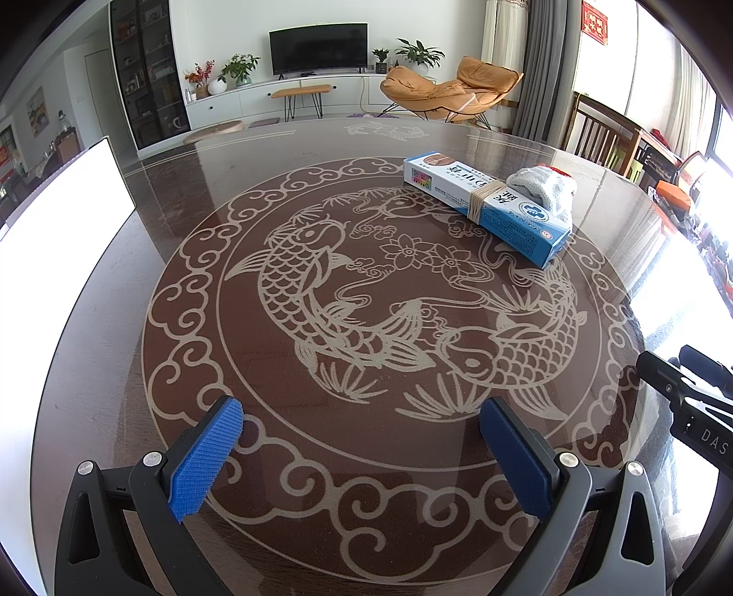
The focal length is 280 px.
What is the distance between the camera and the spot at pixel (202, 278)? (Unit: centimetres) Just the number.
16.3
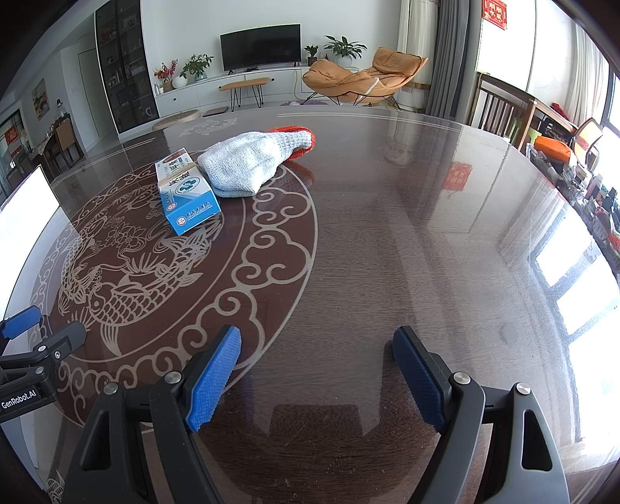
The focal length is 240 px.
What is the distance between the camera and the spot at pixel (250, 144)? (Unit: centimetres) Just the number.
18.2
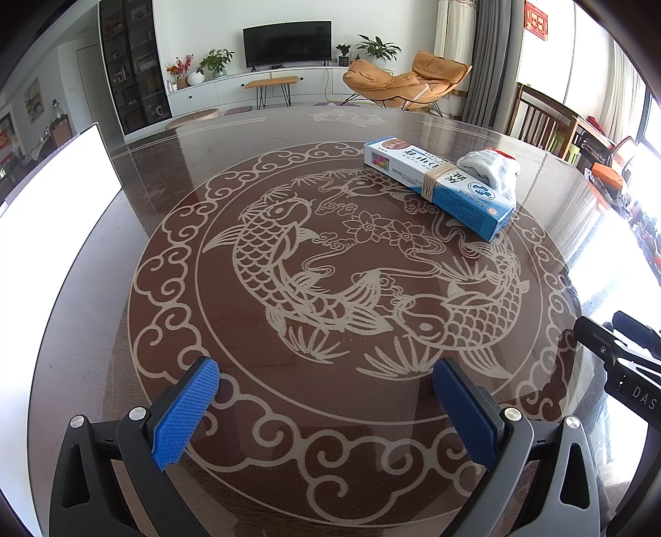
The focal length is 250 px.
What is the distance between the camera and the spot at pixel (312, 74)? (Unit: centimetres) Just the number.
186.9
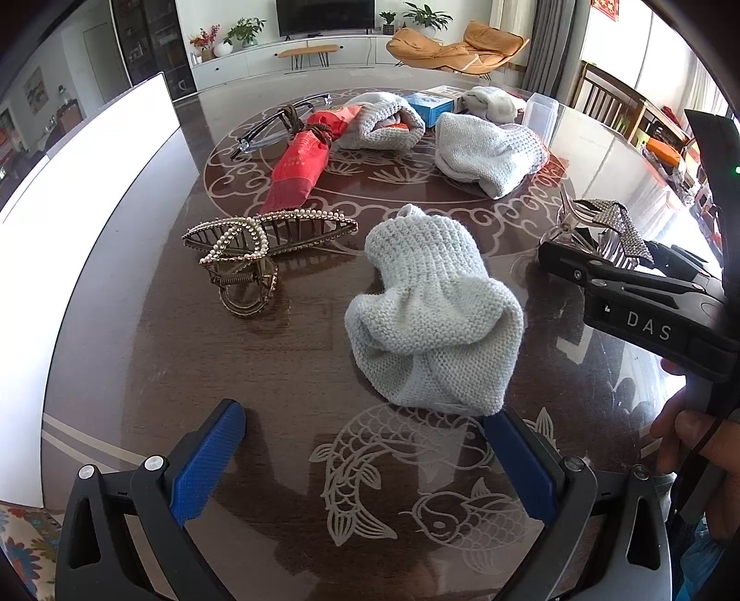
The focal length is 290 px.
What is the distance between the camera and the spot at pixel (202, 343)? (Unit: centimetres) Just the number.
12.9
